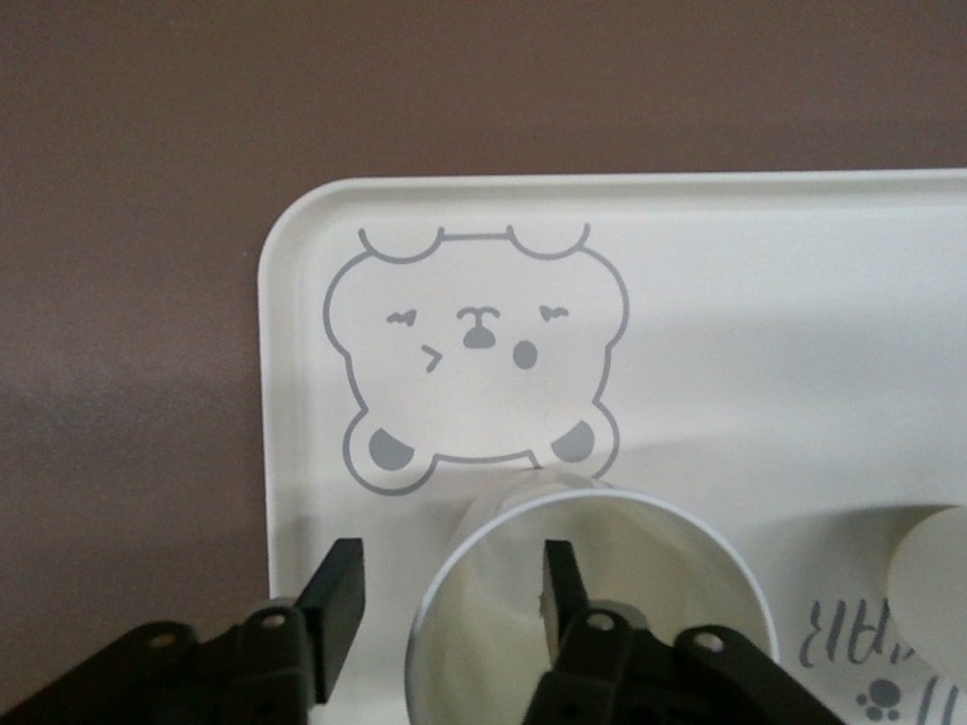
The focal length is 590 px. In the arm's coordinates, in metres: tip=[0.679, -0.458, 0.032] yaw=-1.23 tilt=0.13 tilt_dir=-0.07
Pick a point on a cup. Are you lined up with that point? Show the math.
Cup: at (478, 657)
Spot straight below the gripper: (451, 590)
Offset right in the picture ≈ 0.007 m
Offset up in the picture ≈ -0.025 m
Picture right, in the arm's axes = (cos(yaw), sin(yaw)) = (cos(-1.23), sin(-1.23)) = (0.334, -0.942)
Picture up, in the arm's axes = (-sin(yaw), cos(yaw)) = (0.942, 0.334)
Move = offset right · picture right + offset up · picture up = 0.007 · (0.334, -0.942) + (-0.025) · (0.942, 0.334) = (-0.021, -0.015) m
New position = tip + move = (0.679, -0.458) + (-0.021, -0.015) = (0.658, -0.473) m
Length of the move = √((-0.021)² + (-0.015)²) = 0.026 m
Lined up (within 0.02 m)? 0.026 ≥ 0.02, so no
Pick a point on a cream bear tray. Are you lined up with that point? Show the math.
Cream bear tray: at (736, 348)
Spot straight below the gripper: (451, 590)
Offset right in the picture ≈ 0.100 m
Offset up in the picture ≈ 0.069 m
Picture right, in the arm's axes = (cos(yaw), sin(yaw)) = (cos(-1.23), sin(-1.23)) = (0.334, -0.942)
Picture up, in the arm's axes = (-sin(yaw), cos(yaw)) = (0.942, 0.334)
Move = offset right · picture right + offset up · picture up = 0.100 · (0.334, -0.942) + 0.069 · (0.942, 0.334) = (0.098, -0.071) m
New position = tip + move = (0.679, -0.458) + (0.098, -0.071) = (0.777, -0.529) m
Length of the move = √(0.098² + (-0.071)²) = 0.121 m
Lined up (within 0.02 m)? 0.121 ≥ 0.02, so no
